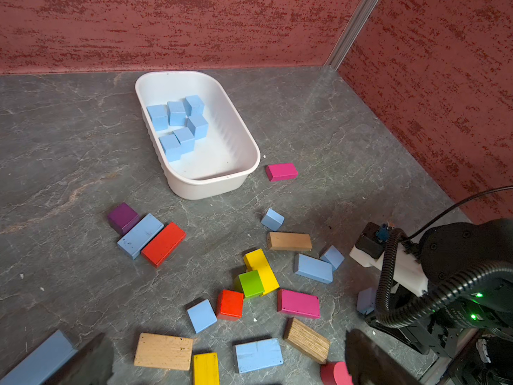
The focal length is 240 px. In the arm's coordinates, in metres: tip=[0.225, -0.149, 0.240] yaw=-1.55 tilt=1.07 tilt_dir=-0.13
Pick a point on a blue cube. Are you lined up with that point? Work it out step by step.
Blue cube: at (197, 125)
Going straight down, the gripper lands at: (181, 364)
Offset right in the picture ≈ -0.009 m (measured parallel to the ground, though from here the point appears right of the landing spot)
Offset up in the picture ≈ 0.359 m
Picture right, in the arm's axes = (cos(yaw), sin(yaw)) = (cos(-1.55), sin(-1.55)) = (0.021, -1.000)
Picture up, in the arm's axes = (-sin(yaw), cos(yaw)) = (1.000, 0.021)
Move = offset right * picture right + offset up * picture up = -0.009 * (0.021, -1.000) + 0.359 * (1.000, 0.021) = (0.359, 0.017) m
Target = tip + move = (0.225, -0.149) + (0.359, 0.017) = (0.584, -0.132) m
Distance to move = sqrt(0.359^2 + 0.017^2) = 0.359 m
Lined up (within 0.02 m)? 0.359 >= 0.02, so no
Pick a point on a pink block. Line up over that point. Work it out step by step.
Pink block: at (296, 303)
Going straight down, the gripper lands at: (181, 364)
Offset right in the picture ≈ 0.158 m
Offset up in the picture ≈ 0.072 m
Picture right, in the arm's axes = (cos(yaw), sin(yaw)) = (cos(-1.55), sin(-1.55)) = (0.021, -1.000)
Picture up, in the arm's axes = (-sin(yaw), cos(yaw)) = (1.000, 0.021)
Move = offset right * picture right + offset up * picture up = 0.158 * (0.021, -1.000) + 0.072 * (1.000, 0.021) = (0.075, -0.156) m
Target = tip + move = (0.225, -0.149) + (0.075, -0.156) = (0.300, -0.305) m
Distance to move = sqrt(0.075^2 + (-0.156)^2) = 0.173 m
Lined up before the move (within 0.02 m)? 0.173 >= 0.02, so no
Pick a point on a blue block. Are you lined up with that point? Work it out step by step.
Blue block: at (50, 356)
Going straight down, the gripper lands at: (181, 364)
Offset right in the picture ≈ -0.135 m
Offset up in the picture ≈ 0.007 m
Picture right, in the arm's axes = (cos(yaw), sin(yaw)) = (cos(-1.55), sin(-1.55)) = (0.021, -1.000)
Picture up, in the arm's axes = (-sin(yaw), cos(yaw)) = (1.000, 0.021)
Move = offset right * picture right + offset up * picture up = -0.135 * (0.021, -1.000) + 0.007 * (1.000, 0.021) = (0.004, 0.135) m
Target = tip + move = (0.225, -0.149) + (0.004, 0.135) = (0.229, -0.014) m
Distance to move = sqrt(0.004^2 + 0.135^2) = 0.135 m
Lined up (within 0.02 m)? 0.135 >= 0.02, so no
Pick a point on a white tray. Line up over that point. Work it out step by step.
White tray: at (211, 170)
Going straight down, the gripper lands at: (181, 364)
Offset right in the picture ≈ 0.028 m
Offset up in the picture ≈ 0.289 m
Picture right, in the arm's axes = (cos(yaw), sin(yaw)) = (cos(-1.55), sin(-1.55)) = (0.021, -1.000)
Picture up, in the arm's axes = (-sin(yaw), cos(yaw)) = (1.000, 0.021)
Move = offset right * picture right + offset up * picture up = 0.028 * (0.021, -1.000) + 0.289 * (1.000, 0.021) = (0.290, -0.022) m
Target = tip + move = (0.225, -0.149) + (0.290, -0.022) = (0.515, -0.171) m
Distance to move = sqrt(0.290^2 + (-0.022)^2) = 0.291 m
Lined up before the move (within 0.02 m)? 0.291 >= 0.02, so no
